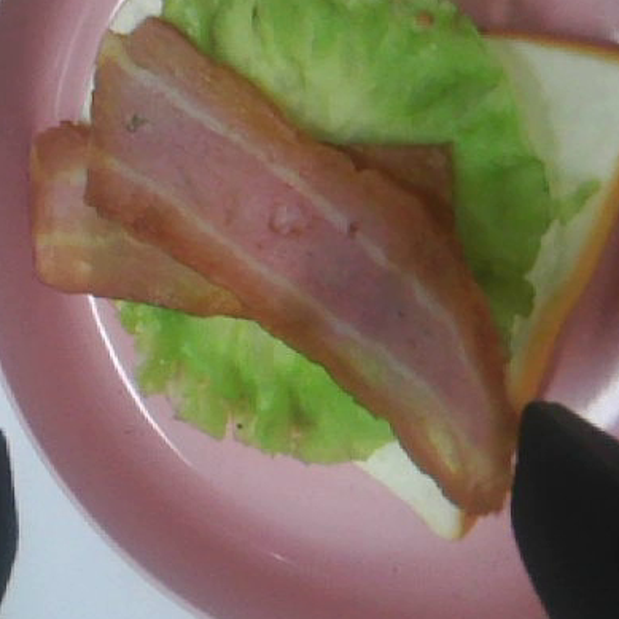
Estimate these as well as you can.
lateral gap from the gripper to the bacon located at x=338, y=260 (centimetres): right by 2
the pink plate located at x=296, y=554 left/right of gripper: right
Cam-frame fingertip up/down to face the bacon located at x=338, y=260: up
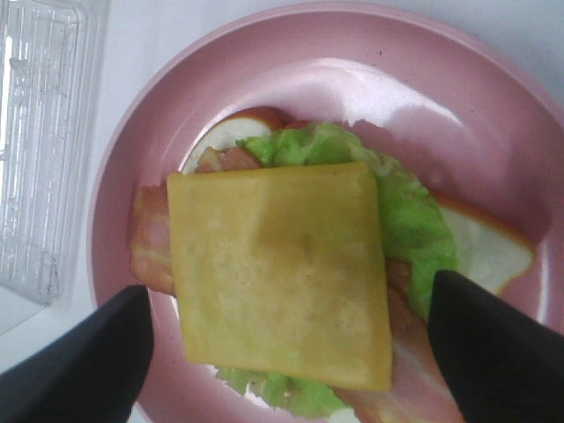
lateral gap from the gripper to the bacon strip located at x=419, y=398 (centimetres): right by 5
the pink plate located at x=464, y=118 left/right of gripper: right
Cam-frame fingertip up/down to face the bacon strip located at x=419, y=398: down
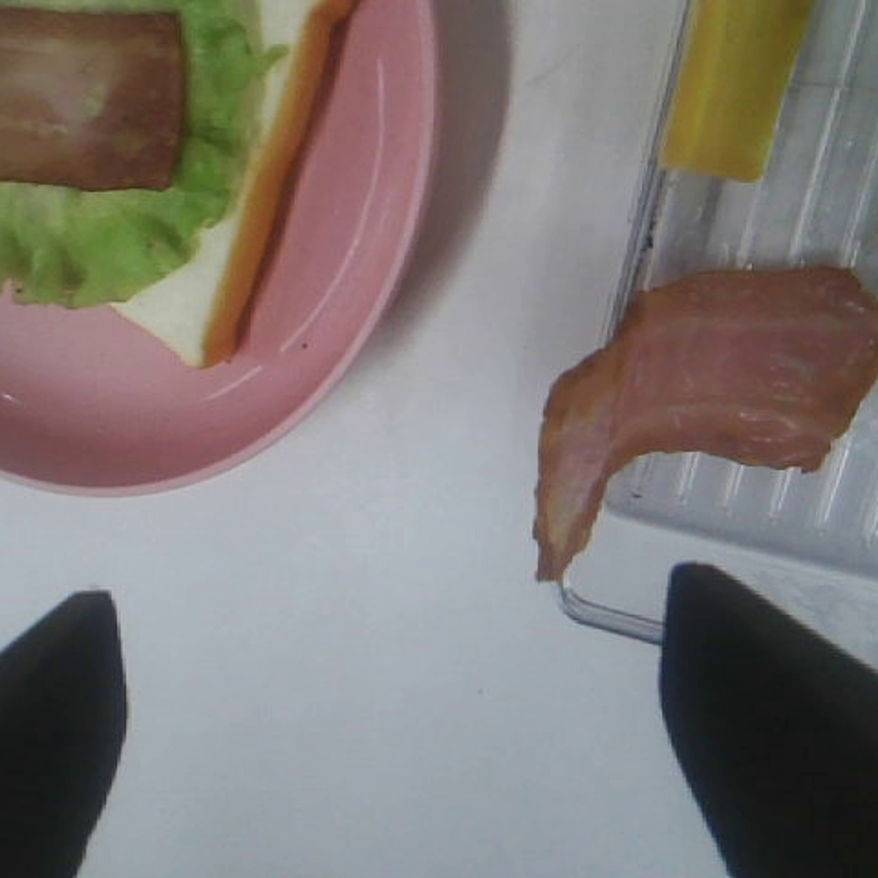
lateral gap from the gripper to the bread slice (centimetres): left by 5
the pink plate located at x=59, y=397 left/right of gripper: left
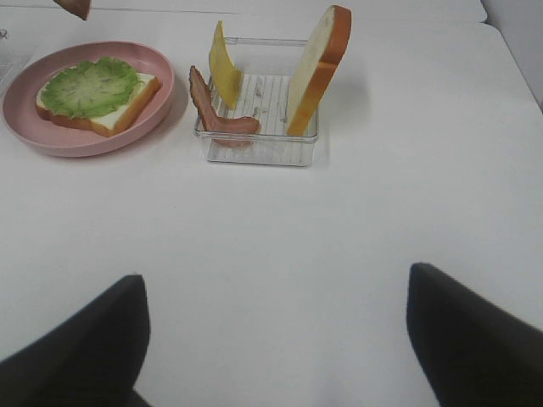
lateral gap from the gripper to the bread slice located at x=325, y=48 (centimetres): right by 6
the bacon located at x=243, y=125 left/right of gripper: left
